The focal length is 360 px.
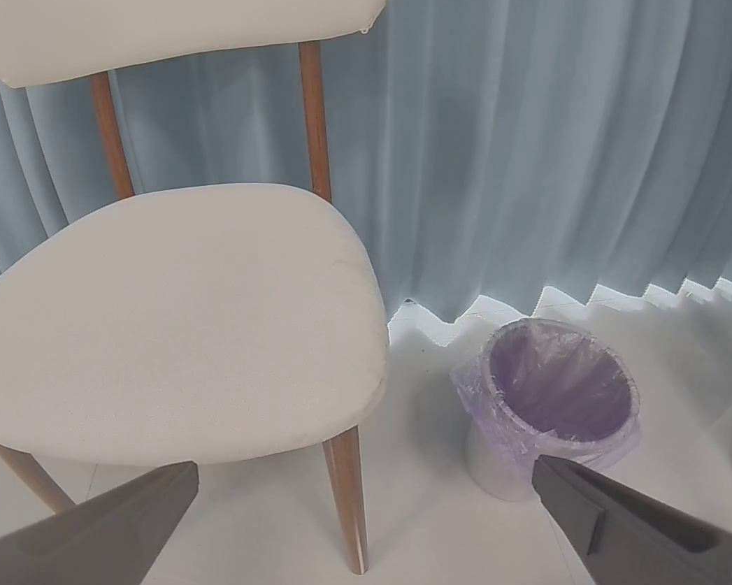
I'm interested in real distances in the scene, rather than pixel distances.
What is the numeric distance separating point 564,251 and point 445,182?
17.68 inches

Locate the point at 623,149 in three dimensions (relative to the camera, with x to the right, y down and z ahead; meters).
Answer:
(0.590, -0.325, 0.690)

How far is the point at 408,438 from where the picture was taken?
0.67 meters

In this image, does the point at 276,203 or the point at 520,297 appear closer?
the point at 276,203

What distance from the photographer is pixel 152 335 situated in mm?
244

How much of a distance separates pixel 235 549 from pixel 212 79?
76.9 centimetres

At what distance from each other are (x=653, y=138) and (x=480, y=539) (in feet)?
2.82

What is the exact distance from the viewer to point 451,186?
69.3 centimetres

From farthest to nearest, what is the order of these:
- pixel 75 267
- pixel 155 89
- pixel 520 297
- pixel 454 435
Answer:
pixel 520 297 > pixel 454 435 > pixel 155 89 > pixel 75 267

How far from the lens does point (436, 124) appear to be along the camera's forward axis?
0.65 metres

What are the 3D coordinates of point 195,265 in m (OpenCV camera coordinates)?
(-0.155, -0.025, 0.311)

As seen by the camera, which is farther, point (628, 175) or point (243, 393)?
point (628, 175)

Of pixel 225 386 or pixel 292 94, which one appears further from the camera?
pixel 292 94

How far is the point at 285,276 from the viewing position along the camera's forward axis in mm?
289

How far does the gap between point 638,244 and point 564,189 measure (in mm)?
404

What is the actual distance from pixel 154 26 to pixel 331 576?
0.78 metres

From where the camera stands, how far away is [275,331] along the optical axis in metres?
0.24

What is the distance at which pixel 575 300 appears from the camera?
954 millimetres

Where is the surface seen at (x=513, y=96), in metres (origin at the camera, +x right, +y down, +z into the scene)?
(0.273, -0.361, 0.592)

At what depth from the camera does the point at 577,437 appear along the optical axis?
523 mm

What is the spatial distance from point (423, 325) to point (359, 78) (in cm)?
59.8

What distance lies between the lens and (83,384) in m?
0.21

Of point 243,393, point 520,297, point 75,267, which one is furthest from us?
point 520,297
